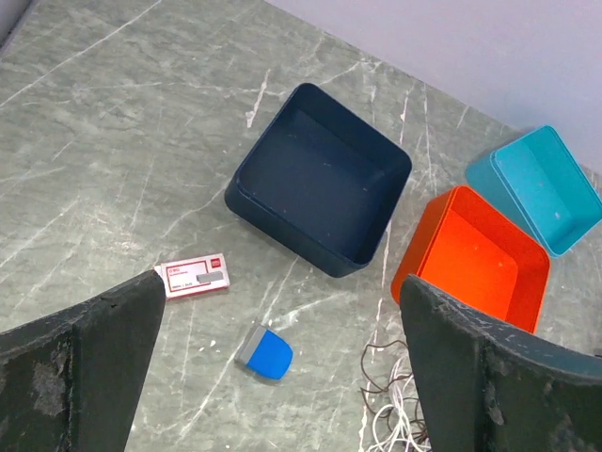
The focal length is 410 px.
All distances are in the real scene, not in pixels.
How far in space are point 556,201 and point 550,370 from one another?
779 millimetres

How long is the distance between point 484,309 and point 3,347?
1.982 ft

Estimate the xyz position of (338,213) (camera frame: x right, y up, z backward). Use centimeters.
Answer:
(4.9, 1.7, -53.6)

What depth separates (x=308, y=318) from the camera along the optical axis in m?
0.478

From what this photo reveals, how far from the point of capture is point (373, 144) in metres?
0.550

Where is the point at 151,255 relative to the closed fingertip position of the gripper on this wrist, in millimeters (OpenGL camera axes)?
(-152, -13, -284)

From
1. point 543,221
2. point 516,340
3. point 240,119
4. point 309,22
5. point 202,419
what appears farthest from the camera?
point 543,221

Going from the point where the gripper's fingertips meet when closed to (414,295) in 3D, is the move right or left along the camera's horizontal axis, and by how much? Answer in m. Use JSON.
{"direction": "right", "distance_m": 0.044}

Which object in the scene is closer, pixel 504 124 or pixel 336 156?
pixel 336 156

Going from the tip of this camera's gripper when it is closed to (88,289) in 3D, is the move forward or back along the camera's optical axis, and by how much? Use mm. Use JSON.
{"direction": "forward", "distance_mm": 251}

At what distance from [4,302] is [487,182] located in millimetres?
633

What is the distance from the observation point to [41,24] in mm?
466

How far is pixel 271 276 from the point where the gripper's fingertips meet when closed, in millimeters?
332

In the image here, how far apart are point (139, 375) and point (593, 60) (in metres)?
0.734

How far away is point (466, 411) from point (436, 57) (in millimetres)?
661

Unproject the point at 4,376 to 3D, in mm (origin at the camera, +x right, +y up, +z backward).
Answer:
(-50, -25, -66)

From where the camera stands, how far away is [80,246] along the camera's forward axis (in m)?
0.409

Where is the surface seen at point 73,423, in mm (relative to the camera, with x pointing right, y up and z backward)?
(-50, -43, -88)

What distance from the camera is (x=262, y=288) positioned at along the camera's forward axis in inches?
18.43

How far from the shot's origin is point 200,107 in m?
0.511

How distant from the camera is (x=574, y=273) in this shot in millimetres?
682

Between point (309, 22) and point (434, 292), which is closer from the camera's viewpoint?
point (434, 292)

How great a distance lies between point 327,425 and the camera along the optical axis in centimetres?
44.7

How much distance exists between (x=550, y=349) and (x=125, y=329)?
10.5 centimetres

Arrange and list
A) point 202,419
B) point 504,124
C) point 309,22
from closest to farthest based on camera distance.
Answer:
point 202,419 → point 309,22 → point 504,124

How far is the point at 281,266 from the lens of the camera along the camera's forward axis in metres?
0.486
